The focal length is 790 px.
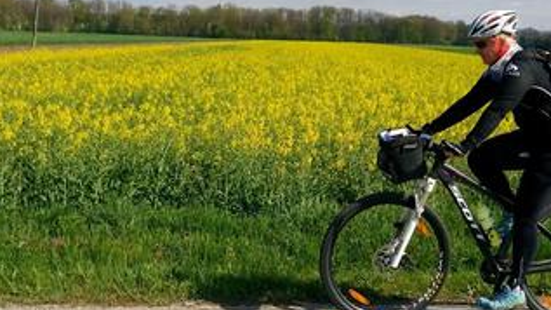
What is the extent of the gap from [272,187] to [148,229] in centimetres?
181

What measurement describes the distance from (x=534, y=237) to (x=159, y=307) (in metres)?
2.51

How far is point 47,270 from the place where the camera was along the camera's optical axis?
18.7 feet

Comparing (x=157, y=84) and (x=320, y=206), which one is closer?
(x=320, y=206)

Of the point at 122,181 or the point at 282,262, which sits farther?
the point at 122,181

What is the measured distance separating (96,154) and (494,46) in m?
5.00

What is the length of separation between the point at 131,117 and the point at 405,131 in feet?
25.1

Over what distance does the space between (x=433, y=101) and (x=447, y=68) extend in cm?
1472

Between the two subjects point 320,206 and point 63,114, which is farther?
point 63,114

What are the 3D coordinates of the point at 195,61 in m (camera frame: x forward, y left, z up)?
(27.39, 2.81, 3.26)

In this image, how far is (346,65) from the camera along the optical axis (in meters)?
28.4

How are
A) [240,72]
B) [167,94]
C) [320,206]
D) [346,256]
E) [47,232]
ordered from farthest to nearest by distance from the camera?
[240,72] > [167,94] > [320,206] > [47,232] > [346,256]

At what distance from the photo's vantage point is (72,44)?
73662 millimetres

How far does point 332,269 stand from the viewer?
543cm

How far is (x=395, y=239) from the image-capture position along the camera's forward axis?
5394 mm

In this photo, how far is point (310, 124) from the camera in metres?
10.8

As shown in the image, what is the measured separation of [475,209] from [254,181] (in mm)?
3188

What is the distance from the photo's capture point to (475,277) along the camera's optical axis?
6047 millimetres

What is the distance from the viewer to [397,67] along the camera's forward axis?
28.7 m

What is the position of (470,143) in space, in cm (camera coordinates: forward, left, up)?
(497, -121, 7)

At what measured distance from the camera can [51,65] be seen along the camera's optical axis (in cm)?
2388

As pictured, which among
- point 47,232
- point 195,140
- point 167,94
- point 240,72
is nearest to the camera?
point 47,232

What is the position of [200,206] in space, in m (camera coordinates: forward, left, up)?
(8.04, 0.76, -0.51)
